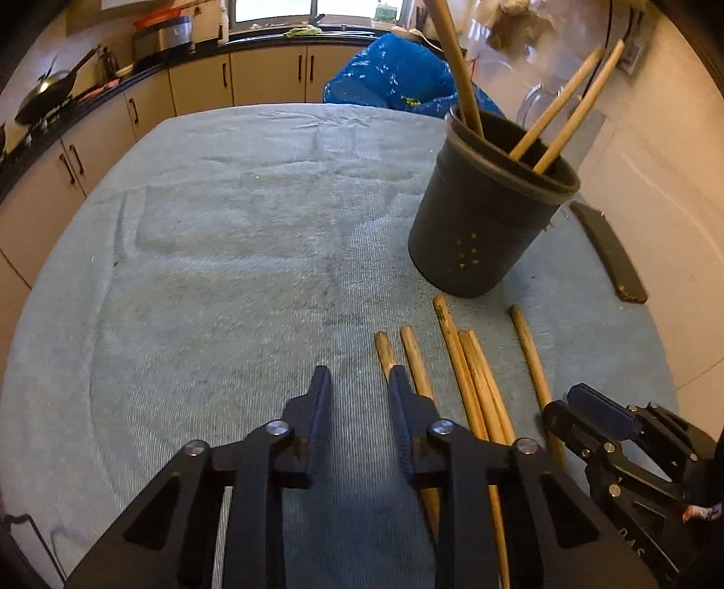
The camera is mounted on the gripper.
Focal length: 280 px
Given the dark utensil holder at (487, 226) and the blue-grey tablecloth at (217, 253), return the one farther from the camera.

the blue-grey tablecloth

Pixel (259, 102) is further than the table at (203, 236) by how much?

85.6 centimetres

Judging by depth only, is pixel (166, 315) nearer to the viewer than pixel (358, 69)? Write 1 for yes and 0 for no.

1

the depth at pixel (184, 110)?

97.2 centimetres

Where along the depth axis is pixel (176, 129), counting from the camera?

28.2 centimetres

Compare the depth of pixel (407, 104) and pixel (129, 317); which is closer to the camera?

pixel (129, 317)

